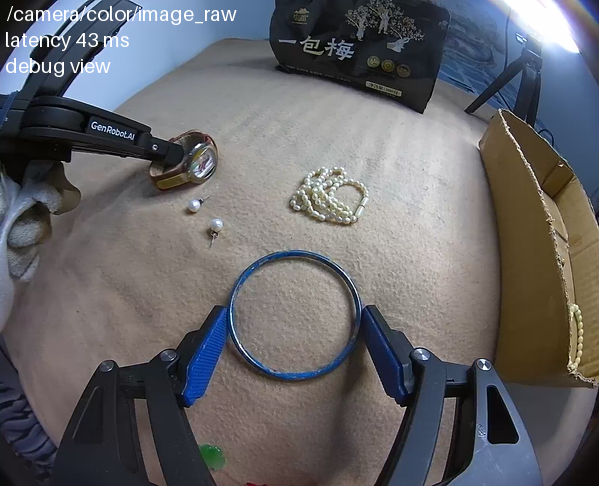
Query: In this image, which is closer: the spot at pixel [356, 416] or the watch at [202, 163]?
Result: the spot at pixel [356, 416]
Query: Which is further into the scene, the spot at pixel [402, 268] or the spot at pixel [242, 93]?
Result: the spot at pixel [242, 93]
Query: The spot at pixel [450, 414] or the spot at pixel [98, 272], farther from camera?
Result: the spot at pixel [98, 272]
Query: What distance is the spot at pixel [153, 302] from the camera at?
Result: 12.3 cm
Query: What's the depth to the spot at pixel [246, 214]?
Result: 14.8 cm
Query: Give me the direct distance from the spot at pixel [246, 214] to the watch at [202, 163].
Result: 5.5 cm
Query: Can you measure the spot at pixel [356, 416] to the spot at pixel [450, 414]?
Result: 6.0 cm
